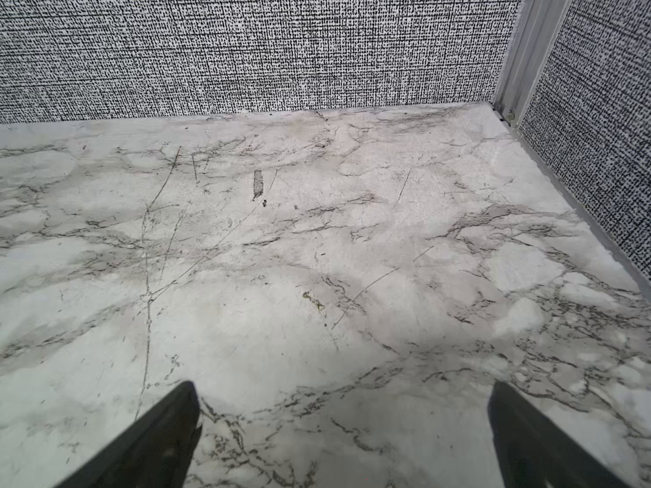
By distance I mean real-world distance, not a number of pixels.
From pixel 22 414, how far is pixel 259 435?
0.439ft

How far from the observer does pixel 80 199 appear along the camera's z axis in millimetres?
299

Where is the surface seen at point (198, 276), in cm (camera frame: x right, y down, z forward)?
(-9.5, 2.2, 23.0)

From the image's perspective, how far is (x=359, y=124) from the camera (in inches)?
14.13

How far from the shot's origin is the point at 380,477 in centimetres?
14.5

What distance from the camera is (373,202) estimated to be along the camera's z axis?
269 millimetres

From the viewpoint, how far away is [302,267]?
22.8 cm

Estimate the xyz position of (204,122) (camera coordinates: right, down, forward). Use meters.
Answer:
(-0.154, -0.146, 0.384)

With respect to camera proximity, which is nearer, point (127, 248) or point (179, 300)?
point (179, 300)

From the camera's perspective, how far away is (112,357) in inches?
7.67

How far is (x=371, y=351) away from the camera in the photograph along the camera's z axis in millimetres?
184

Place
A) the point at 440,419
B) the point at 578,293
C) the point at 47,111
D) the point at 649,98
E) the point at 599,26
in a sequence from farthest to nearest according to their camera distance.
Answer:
the point at 47,111 > the point at 599,26 > the point at 649,98 > the point at 578,293 > the point at 440,419

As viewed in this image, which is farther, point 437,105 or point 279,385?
point 437,105

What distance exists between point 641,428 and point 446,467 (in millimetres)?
106

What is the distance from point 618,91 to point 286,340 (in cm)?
37.5

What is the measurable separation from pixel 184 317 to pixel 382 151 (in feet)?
0.795

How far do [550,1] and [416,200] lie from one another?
0.299 m

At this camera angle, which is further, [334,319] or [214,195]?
[214,195]

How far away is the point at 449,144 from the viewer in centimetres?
32.2

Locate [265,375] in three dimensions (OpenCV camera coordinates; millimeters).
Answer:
(-35, 73, 180)

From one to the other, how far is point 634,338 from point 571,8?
13.60 inches

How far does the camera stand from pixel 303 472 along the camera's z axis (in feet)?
0.491

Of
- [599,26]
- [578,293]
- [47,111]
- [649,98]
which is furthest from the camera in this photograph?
[47,111]
